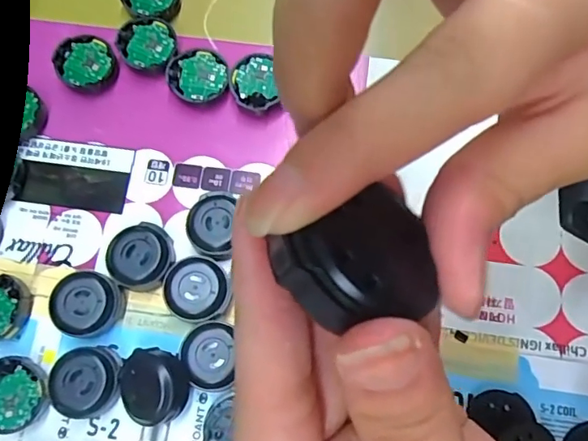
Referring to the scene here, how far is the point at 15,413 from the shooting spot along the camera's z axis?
222 millimetres

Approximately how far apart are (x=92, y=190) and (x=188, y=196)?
0.159 feet

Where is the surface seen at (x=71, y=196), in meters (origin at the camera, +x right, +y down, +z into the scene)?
(-0.110, -0.012, 0.257)

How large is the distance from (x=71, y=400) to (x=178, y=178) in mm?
111

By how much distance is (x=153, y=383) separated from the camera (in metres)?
0.22

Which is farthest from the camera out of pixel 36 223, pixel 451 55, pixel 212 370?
pixel 36 223

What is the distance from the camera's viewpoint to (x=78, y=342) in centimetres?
23.1

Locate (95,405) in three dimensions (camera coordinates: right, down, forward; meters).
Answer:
(-0.084, 0.078, 0.219)

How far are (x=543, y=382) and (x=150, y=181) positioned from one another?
8.06 inches

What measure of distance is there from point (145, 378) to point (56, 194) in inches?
4.12

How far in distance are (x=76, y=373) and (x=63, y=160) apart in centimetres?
10.6

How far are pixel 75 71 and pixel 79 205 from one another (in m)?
0.07

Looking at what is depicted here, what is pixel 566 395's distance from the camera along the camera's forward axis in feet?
0.74

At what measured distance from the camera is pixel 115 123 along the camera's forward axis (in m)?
0.27

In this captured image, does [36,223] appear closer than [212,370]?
No

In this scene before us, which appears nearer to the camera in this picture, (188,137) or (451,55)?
(451,55)

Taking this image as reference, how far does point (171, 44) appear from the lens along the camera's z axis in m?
0.27

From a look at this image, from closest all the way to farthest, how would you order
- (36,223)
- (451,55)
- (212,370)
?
(451,55) < (212,370) < (36,223)

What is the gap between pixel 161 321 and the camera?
241 millimetres

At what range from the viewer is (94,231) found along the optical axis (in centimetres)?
25.2

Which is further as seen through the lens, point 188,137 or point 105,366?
point 188,137

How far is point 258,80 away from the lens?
0.26 metres

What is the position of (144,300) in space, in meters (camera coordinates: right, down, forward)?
(-0.070, 0.037, 0.243)
